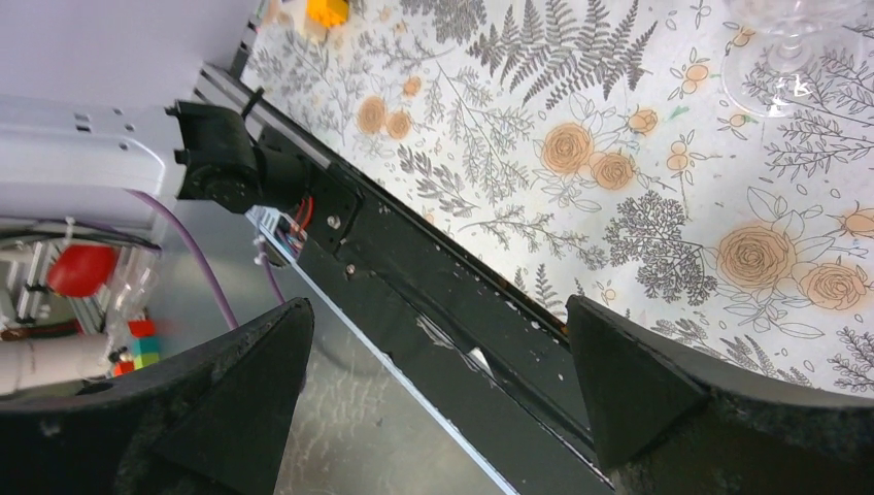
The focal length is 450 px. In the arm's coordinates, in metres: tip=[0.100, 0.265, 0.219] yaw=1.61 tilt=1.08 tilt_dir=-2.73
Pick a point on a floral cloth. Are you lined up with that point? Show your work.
Floral cloth: pixel (535, 113)
Going straight down, the gripper lands at: (607, 297)
Gap right in the picture ≈ -0.050 m
Gap up in the picture ≈ 0.149 m
Picture right, in the arm's axes = (cos(yaw), sin(yaw)) = (cos(1.61), sin(1.61)) = (-0.039, 0.999)
Picture up, in the arm's axes = (-sin(yaw), cos(yaw)) = (-0.999, -0.039)
Move = gap right * picture right + gap up * picture up = -0.050 * (-0.039, 0.999) + 0.149 * (-0.999, -0.039) = (-0.147, -0.056) m
New position = tip + move = (0.100, 0.265) + (-0.147, -0.056) = (-0.047, 0.209) m
Distance to move = sqrt((-0.147)^2 + (-0.056)^2) = 0.157 m
Lined up (within 0.02 m)? 0.157 >= 0.02, so no
